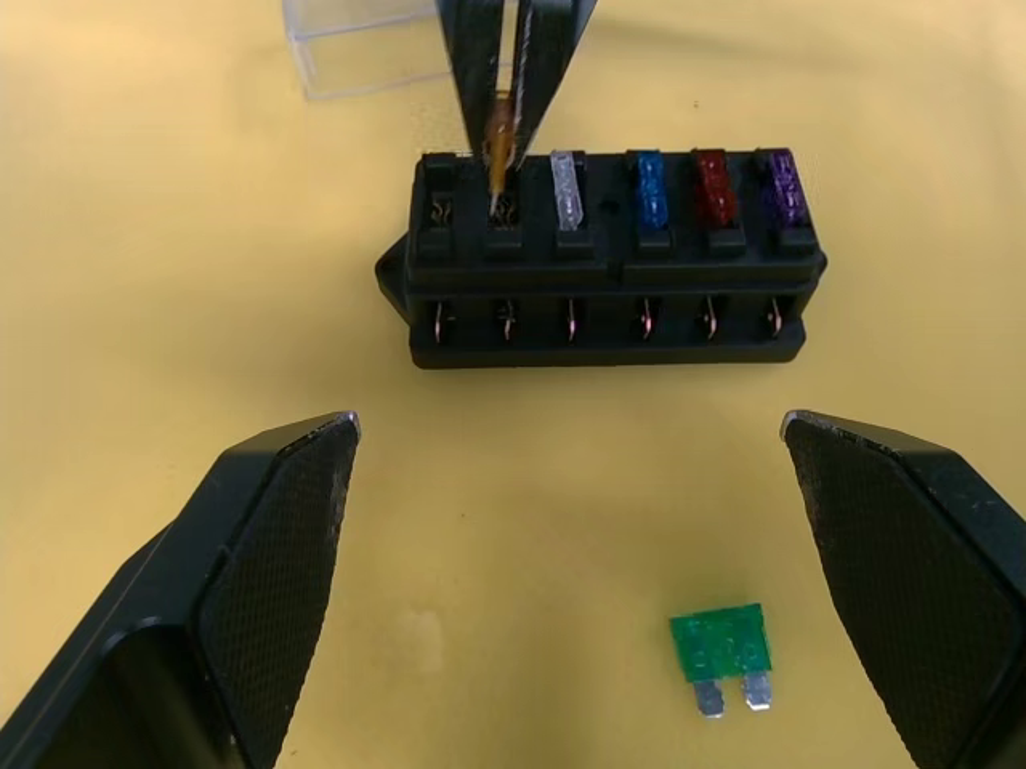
Quick one: is the black fuse box under 3 inches wide? Return a boolean.
Answer:
True
Guess the length of the black fuse box. Give it in inches.
Answer:
~4.3 inches.
